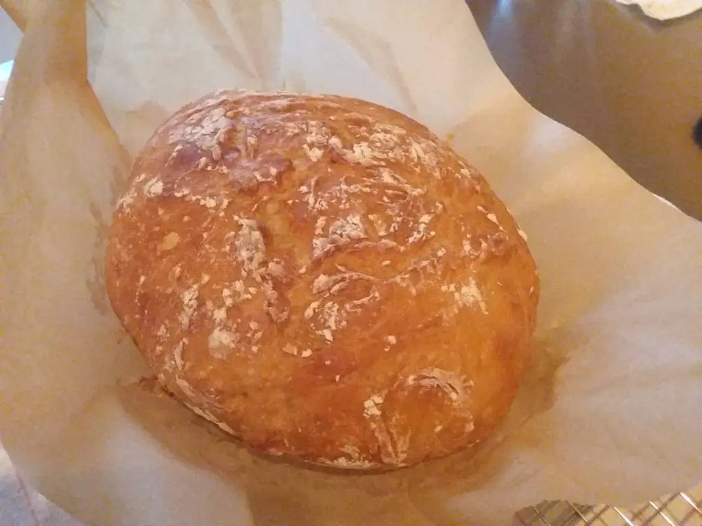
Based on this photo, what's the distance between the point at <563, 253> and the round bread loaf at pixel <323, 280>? 16.6 cm.
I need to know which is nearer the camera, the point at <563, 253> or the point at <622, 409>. The point at <622, 409>.
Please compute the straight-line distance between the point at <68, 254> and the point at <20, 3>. 15.5 cm.
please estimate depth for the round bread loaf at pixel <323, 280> 46.9 cm.
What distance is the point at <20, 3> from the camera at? 55.0 cm.
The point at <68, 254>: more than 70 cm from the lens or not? No.
